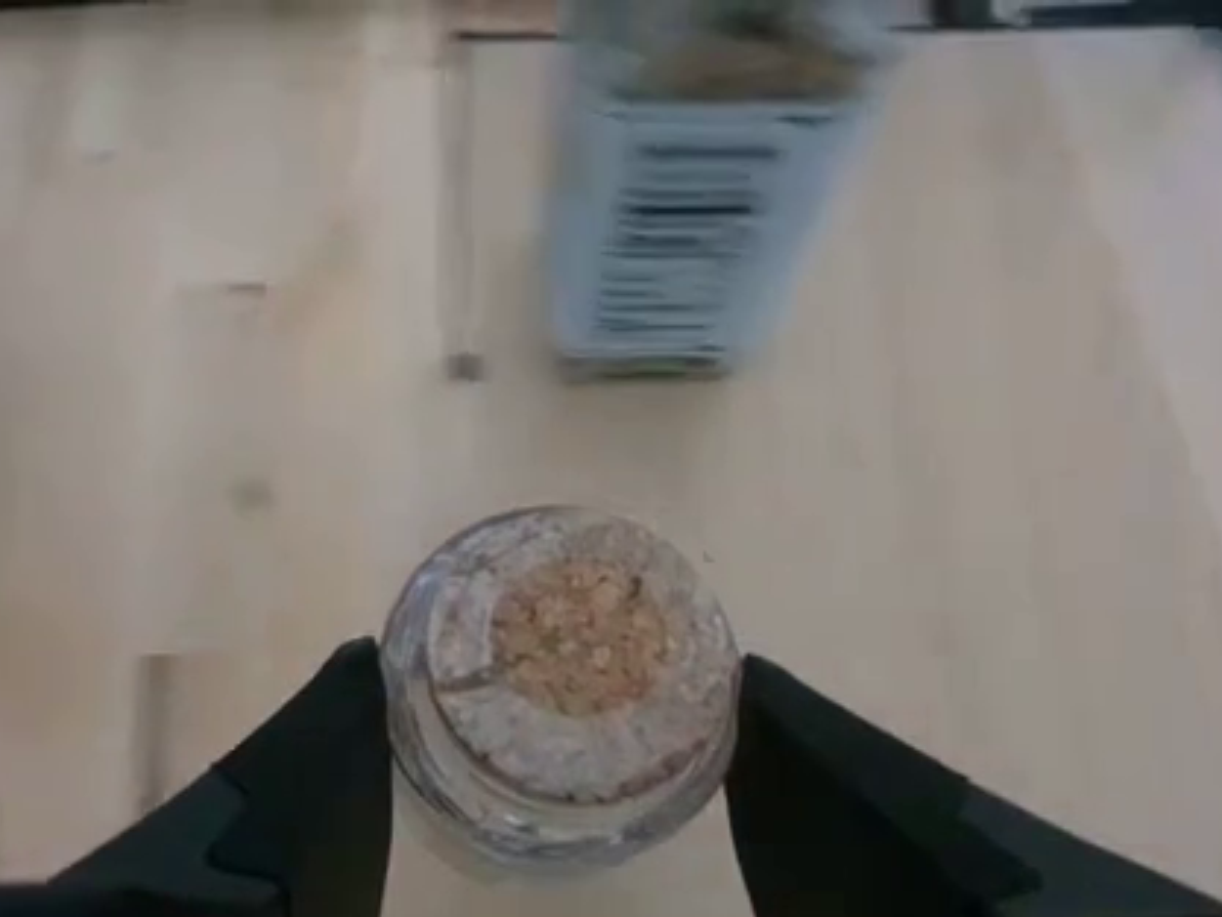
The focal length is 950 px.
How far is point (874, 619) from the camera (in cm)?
18.2
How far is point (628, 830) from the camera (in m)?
0.089
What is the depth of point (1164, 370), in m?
0.205
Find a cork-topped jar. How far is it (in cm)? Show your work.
Location: (564, 657)
Endpoints: (544, 507), (582, 868)
Size in pixels = sqrt((582 - 544)^2 + (868 - 507)^2) = 363 px
True size: about 3.7 cm
Depth = focal length * true size / size in pixels = 950 * 3.7 / 363 = 9.7 cm
